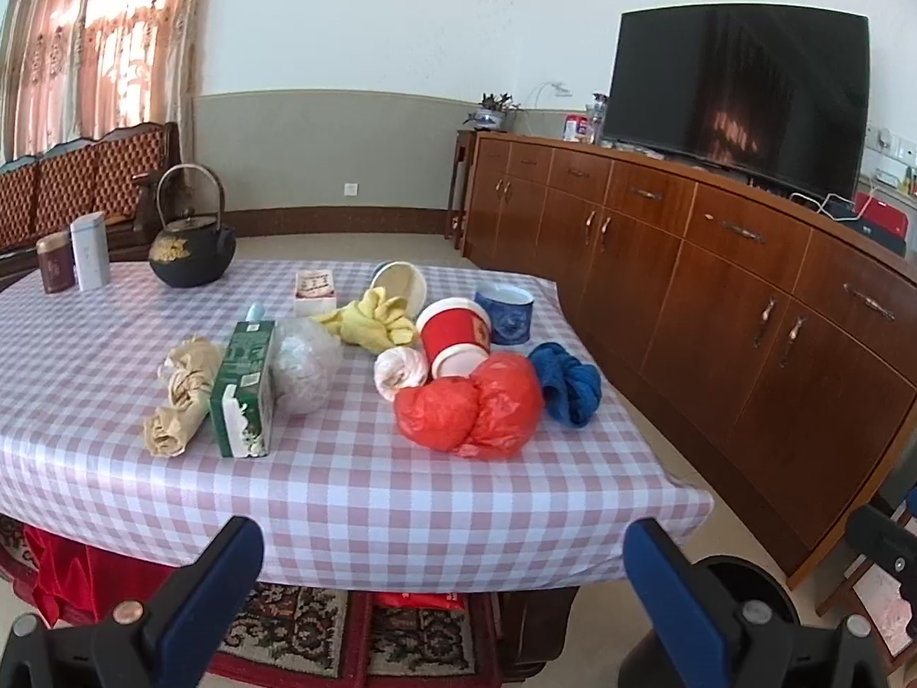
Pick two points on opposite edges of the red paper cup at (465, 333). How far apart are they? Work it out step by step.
Real span ≈ 6.8 cm
Opposite edges: (424, 346), (490, 326)
Span in pixels = sqrt((490 - 424)^2 + (346 - 326)^2) = 69 px
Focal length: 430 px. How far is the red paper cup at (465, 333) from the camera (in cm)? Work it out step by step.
Depth = focal length * real span / span in pixels = 430 * 6.8 / 69 = 42.4 cm
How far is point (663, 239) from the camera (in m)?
1.075
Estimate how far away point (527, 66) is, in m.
2.145
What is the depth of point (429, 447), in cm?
32.3
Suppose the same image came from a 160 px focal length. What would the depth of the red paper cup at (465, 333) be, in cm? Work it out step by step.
Depth = focal length * real span / span in pixels = 160 * 6.8 / 69 = 15.8 cm
